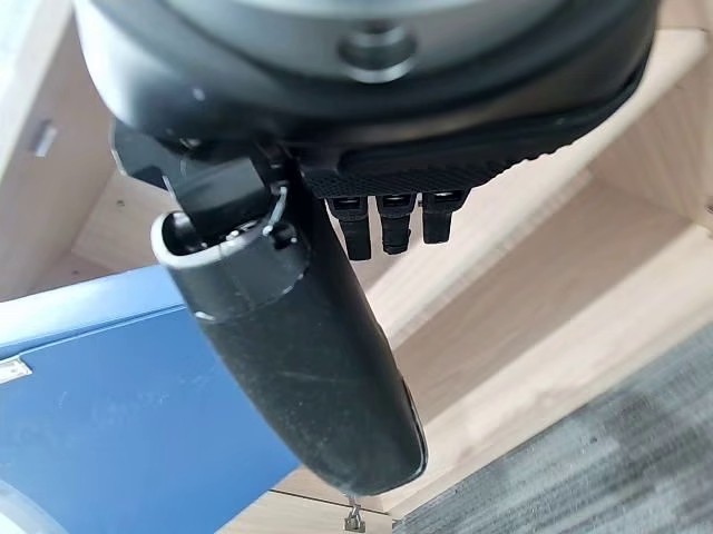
Question: Check which of the spot at (411, 162) and the spot at (592, 482) is farther from the camera. Use a full sentence.
Answer: Looking at the spot at (411, 162) and the spot at (592, 482), the one further back is the spot at (592, 482).

Question: Given the spot at (502, 468) and the spot at (695, 267), return the one closer to the camera. Use a full sentence.
Answer: Of the spot at (502, 468) and the spot at (695, 267), the shallower in depth is the spot at (695, 267).

Question: Depth reading at the spot at (550, 378)? Use a full sentence.
Answer: The range from the camera to the spot at (550, 378) is 22.7 inches.

Question: Distance of the spot at (499, 497) from the lens? Use a full sentence.
Answer: From the lens, the spot at (499, 497) is about 23.9 inches away.

Question: At what distance from the camera does the spot at (303, 435) appear? Use a full sentence.
Answer: The range from the camera to the spot at (303, 435) is 3.6 inches.

